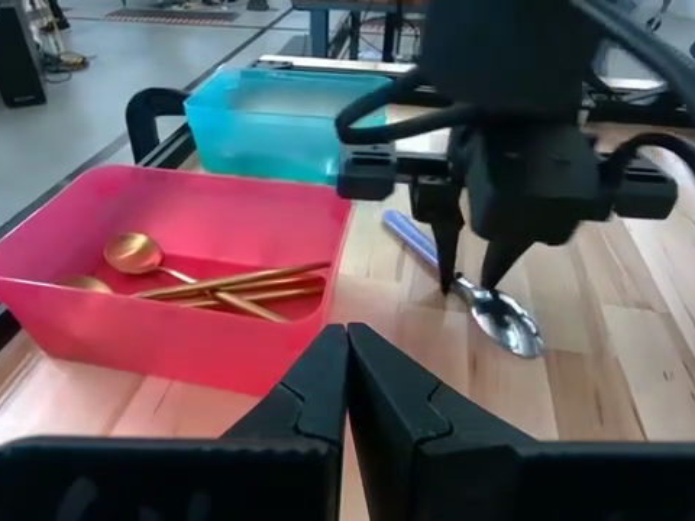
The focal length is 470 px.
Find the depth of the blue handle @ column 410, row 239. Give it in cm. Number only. 36.7
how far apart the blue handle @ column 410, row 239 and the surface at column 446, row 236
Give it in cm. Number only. 7.4
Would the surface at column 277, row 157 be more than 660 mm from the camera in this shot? No
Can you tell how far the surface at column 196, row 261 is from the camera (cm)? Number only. 34.0
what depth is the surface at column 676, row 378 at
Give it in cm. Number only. 28.1
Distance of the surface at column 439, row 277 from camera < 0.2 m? No
